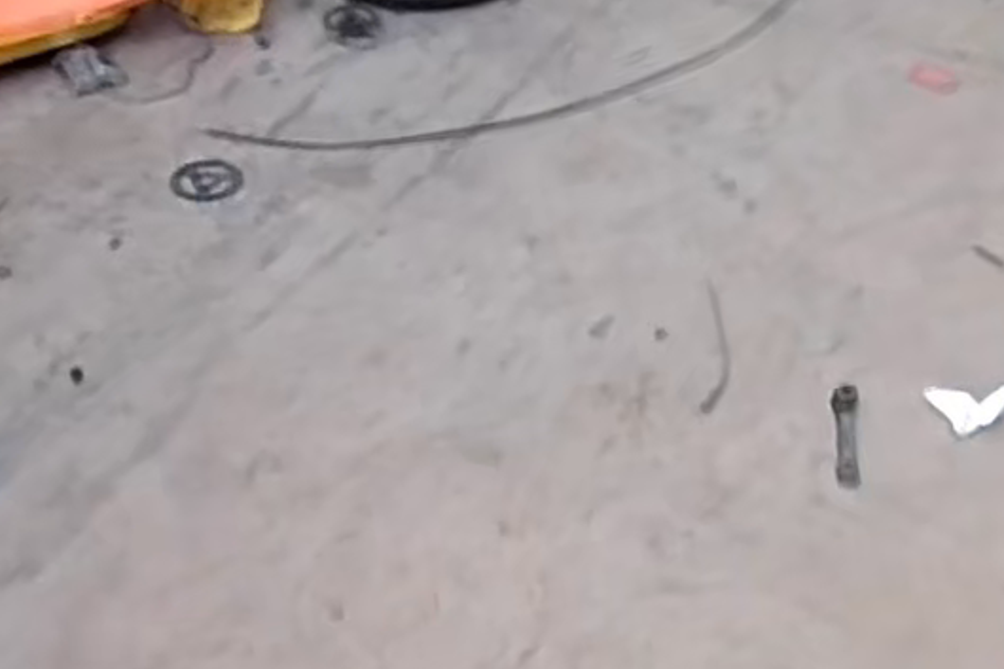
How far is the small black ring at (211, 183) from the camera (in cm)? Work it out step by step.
Opposite edges: (168, 184), (244, 177)
True span ≈ 9.4 cm
Apparent span = sqrt((244 - 168)^2 + (184 - 177)^2) = 76 px
Focal length ≈ 1230 px
Depth = focal length * true span / apparent span = 1230 * 9.4 / 76 = 152.1 cm
